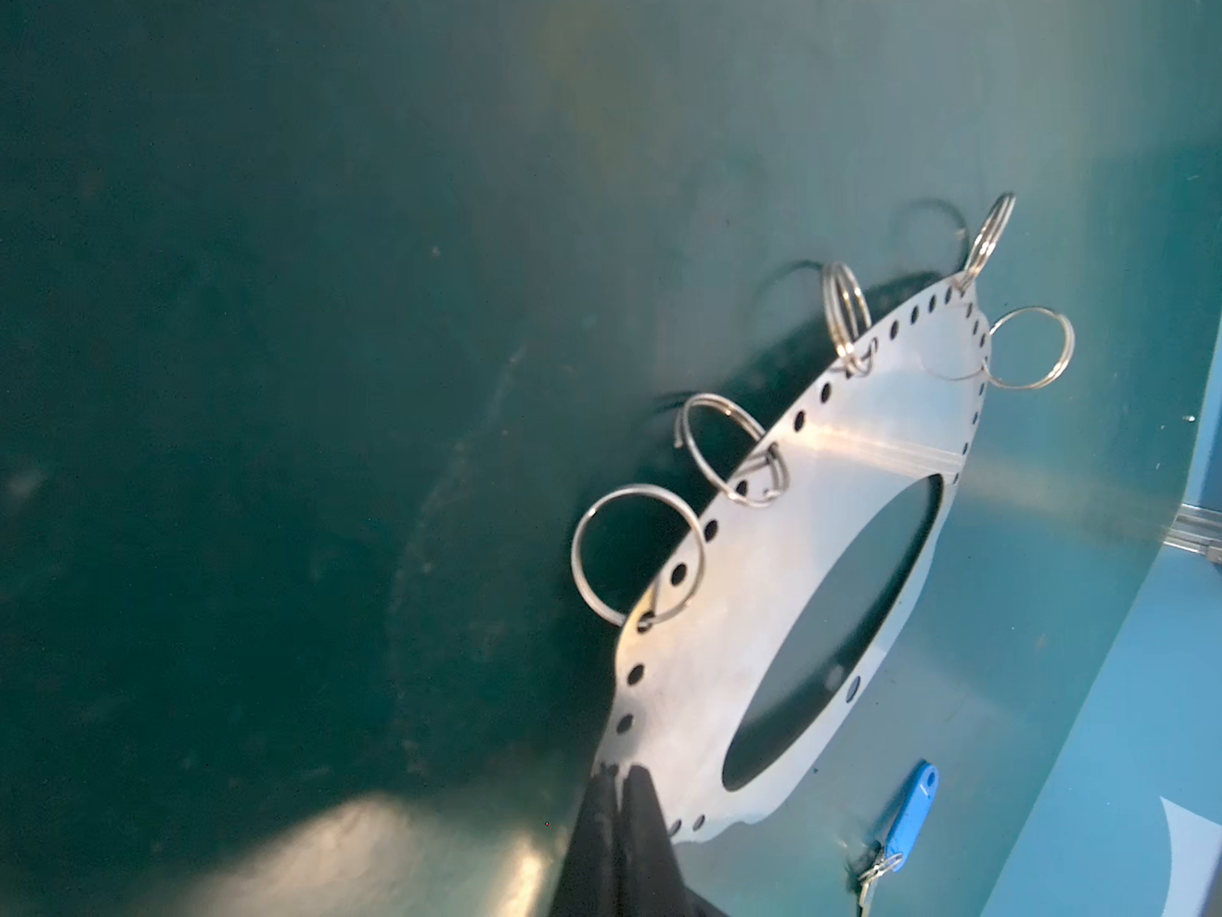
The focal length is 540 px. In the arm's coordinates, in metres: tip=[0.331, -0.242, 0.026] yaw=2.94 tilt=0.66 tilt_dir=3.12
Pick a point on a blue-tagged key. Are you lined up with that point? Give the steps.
Blue-tagged key: at (909, 809)
Going straight down, the gripper lands at: (562, 745)
Error right in the image ≈ 0.177 m
Error up in the image ≈ -0.133 m
Image right, in the arm's axes = (cos(yaw), sin(yaw)) = (cos(2.94), sin(2.94)) = (-0.980, 0.200)
Image up, in the arm's axes = (-sin(yaw), cos(yaw)) = (-0.200, -0.980)
Move = error right · image right + error up · image up = 0.177 · (-0.980, 0.200) + (-0.133) · (-0.200, -0.980) = (-0.147, 0.166) m
Target = tip + move = (0.331, -0.242) + (-0.147, 0.166) = (0.184, -0.076) m
Length of the move = √((-0.147)² + 0.166²) = 0.222 m
Lined up (within 0.02 m)? 0.222 ≥ 0.02, so no
